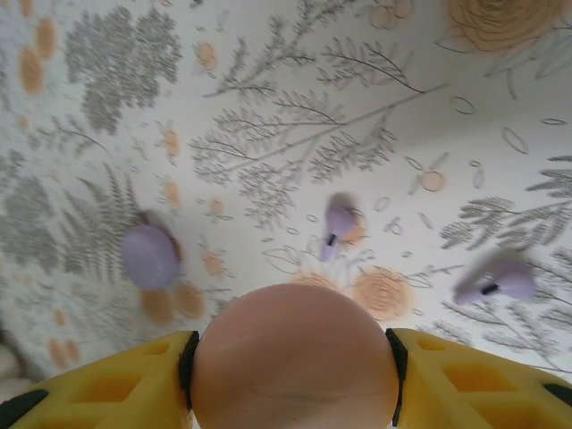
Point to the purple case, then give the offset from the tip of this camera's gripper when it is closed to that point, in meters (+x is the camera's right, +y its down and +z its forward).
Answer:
(150, 256), offset (-0.097, -0.006, 0.148)

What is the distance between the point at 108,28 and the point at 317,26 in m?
0.168

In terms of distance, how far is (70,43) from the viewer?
275 millimetres

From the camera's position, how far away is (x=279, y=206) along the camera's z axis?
203 mm

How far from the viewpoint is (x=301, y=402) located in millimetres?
73

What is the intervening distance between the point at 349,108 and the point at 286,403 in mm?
137

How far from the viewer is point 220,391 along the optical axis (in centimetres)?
7.4

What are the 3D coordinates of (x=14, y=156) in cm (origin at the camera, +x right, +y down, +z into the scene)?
(-28.5, -6.0, 35.9)

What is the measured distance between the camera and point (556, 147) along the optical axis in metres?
0.133

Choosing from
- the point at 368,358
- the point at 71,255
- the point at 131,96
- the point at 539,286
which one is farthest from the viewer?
the point at 71,255

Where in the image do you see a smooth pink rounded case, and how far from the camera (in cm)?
(295, 353), 7.3 cm

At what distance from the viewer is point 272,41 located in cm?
18.5

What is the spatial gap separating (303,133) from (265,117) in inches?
1.01

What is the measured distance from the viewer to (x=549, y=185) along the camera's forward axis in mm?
136

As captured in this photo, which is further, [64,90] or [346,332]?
[64,90]

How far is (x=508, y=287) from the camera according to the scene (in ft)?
0.453

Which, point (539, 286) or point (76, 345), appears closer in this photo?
point (539, 286)

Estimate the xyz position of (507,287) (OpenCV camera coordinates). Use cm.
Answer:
(8.7, 2.9, 13.8)

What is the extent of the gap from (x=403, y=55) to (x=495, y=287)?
0.347 ft
